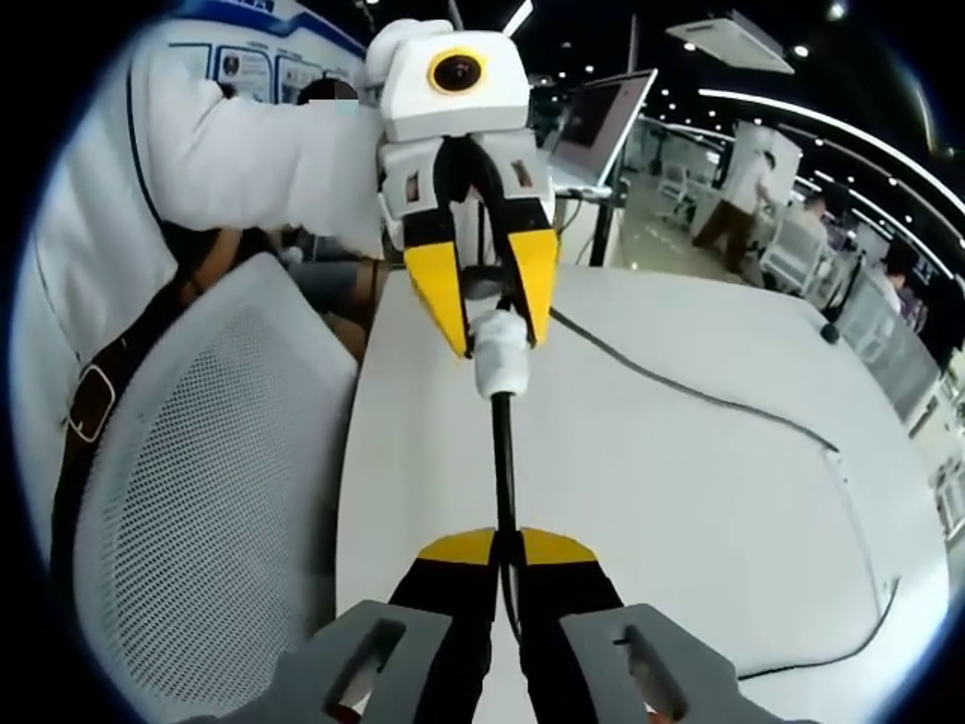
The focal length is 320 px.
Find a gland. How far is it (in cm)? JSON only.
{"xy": [498, 361], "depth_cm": 11.2}
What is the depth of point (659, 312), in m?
0.445
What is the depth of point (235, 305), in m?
0.194
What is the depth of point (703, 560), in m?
0.189
